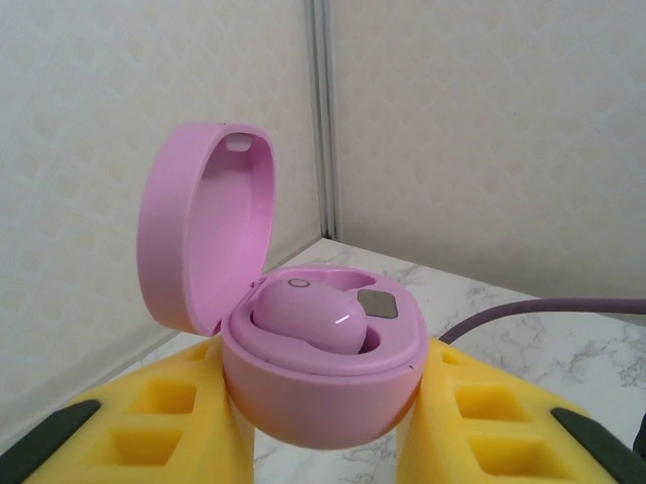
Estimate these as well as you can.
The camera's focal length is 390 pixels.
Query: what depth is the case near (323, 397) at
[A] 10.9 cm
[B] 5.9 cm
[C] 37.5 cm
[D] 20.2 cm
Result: [B]
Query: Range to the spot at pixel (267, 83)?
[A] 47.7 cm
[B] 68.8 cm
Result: [B]
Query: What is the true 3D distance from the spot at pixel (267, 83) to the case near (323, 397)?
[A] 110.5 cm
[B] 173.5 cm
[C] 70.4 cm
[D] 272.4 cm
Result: [C]
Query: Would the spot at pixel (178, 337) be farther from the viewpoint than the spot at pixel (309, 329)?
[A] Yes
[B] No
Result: [A]
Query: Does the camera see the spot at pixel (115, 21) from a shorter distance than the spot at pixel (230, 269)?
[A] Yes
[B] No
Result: [B]
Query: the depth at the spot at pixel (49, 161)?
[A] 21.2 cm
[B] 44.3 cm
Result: [B]
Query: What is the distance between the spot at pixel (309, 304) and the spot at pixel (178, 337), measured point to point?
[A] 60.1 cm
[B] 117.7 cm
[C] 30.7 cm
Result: [A]
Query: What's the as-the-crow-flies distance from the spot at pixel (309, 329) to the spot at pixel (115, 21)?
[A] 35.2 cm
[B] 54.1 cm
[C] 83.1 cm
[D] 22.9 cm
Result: [B]
